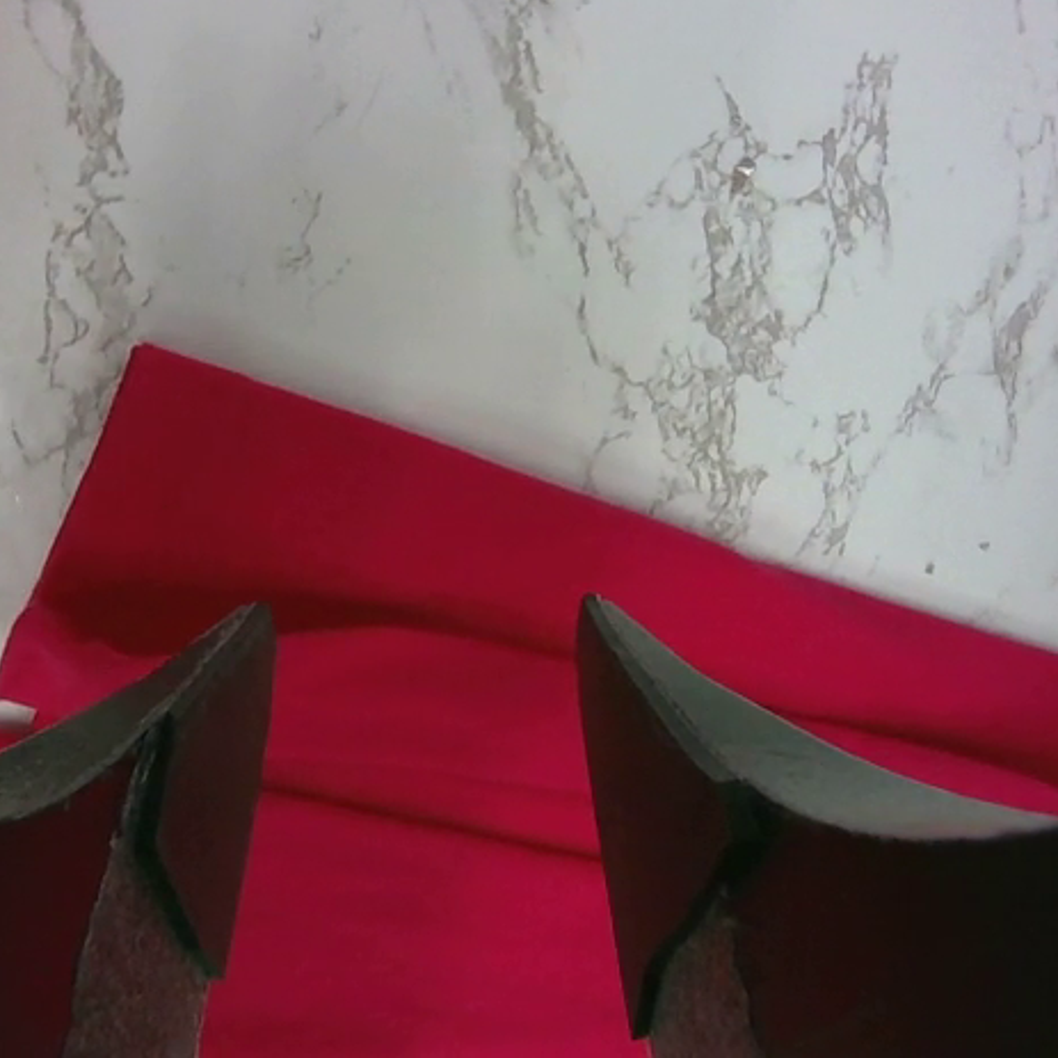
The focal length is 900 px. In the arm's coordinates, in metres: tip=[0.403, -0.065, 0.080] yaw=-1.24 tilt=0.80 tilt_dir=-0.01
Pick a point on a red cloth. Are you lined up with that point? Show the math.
Red cloth: at (426, 908)
Spot straight below the gripper: (336, 558)
Gap right in the image ≈ 0.023 m
Gap up in the image ≈ -0.096 m
Image right, in the arm's axes = (cos(yaw), sin(yaw)) = (cos(-1.24), sin(-1.24)) = (0.325, -0.946)
Image up, in the arm's axes = (-sin(yaw), cos(yaw)) = (0.946, 0.325)
Move = gap right · image right + gap up · image up = 0.023 · (0.325, -0.946) + (-0.096) · (0.946, 0.325) = (-0.083, -0.053) m
New position = tip + move = (0.403, -0.065) + (-0.083, -0.053) = (0.320, -0.118) m
Length of the move = √((-0.083)² + (-0.053)²) = 0.098 m
Lined up (within 0.02 m)? 0.098 ≥ 0.02, so no
